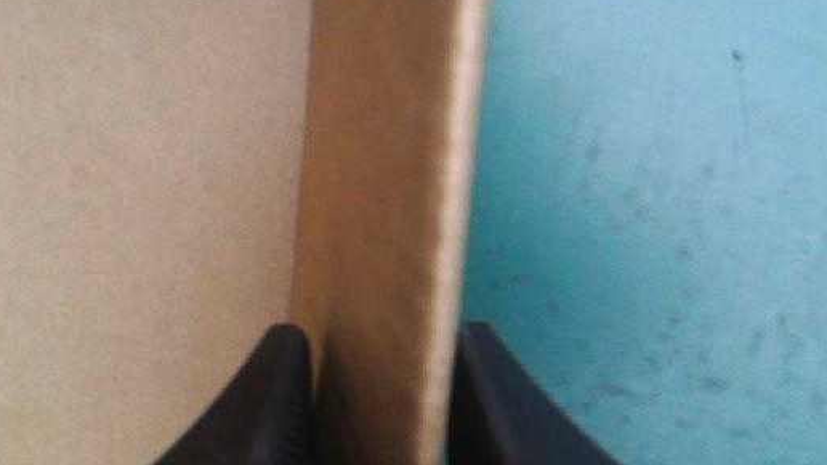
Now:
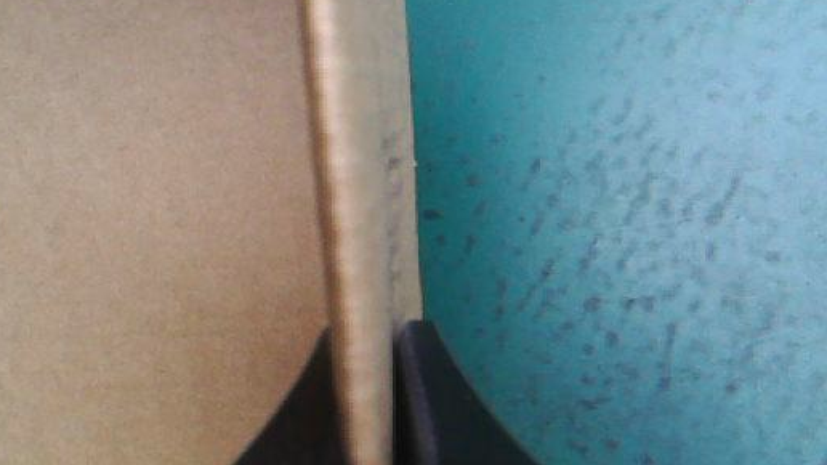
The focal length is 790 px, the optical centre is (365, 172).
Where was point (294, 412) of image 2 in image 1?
on the gripper
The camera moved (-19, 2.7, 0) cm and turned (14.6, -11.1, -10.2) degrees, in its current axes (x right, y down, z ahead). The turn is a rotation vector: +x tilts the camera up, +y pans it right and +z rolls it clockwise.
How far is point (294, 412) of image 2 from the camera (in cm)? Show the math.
Match in image 1: it moves with the camera, so can't triangulate
Depth ≈ 9.2 cm
